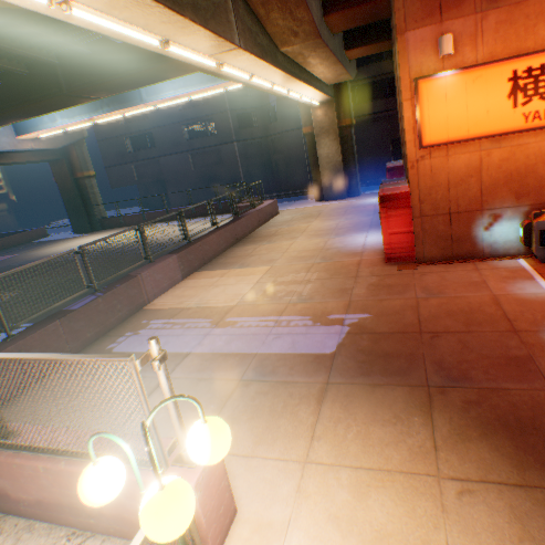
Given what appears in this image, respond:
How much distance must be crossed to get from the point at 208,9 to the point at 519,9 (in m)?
6.69

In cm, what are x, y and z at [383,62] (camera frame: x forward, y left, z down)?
(2861, -950, -1803)

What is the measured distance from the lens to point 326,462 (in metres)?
4.33

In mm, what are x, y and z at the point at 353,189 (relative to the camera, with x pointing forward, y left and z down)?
(22781, -5374, -5542)

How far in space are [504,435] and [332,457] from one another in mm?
2027

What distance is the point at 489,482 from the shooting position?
3.69 meters

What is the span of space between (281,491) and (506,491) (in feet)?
7.55

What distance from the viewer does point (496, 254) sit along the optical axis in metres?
9.02

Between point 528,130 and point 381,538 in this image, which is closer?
point 381,538

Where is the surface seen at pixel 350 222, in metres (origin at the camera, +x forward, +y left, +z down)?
(16.04, -3.66, -2.35)

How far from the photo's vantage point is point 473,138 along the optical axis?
8068 mm

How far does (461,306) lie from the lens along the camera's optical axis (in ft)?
23.1

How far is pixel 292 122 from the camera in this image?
108 feet

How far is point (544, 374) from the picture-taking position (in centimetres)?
489

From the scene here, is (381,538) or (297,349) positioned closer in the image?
(381,538)

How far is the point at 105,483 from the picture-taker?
7.90 ft

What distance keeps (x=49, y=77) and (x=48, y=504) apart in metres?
17.4

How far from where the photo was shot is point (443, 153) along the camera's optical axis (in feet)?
28.0

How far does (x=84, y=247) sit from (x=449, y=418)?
882 cm

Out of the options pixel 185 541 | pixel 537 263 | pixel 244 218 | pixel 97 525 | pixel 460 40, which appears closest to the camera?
pixel 185 541

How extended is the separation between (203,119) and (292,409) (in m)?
35.7

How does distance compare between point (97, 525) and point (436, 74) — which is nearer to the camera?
point (97, 525)

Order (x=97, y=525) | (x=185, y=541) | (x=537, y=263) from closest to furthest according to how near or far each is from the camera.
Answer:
(x=185, y=541) < (x=97, y=525) < (x=537, y=263)
